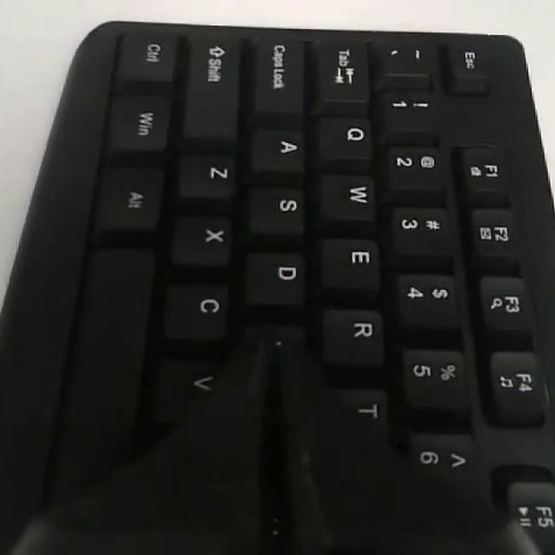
How much should the claw move across and up or down to aim at the keyboard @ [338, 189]? Tell me briefly.
1.9cm right and 3.6cm up in the gripper frame.
I need the approach-axis distance from the fingertips to the keyboard. Tell me briefly.
About 4.9cm.
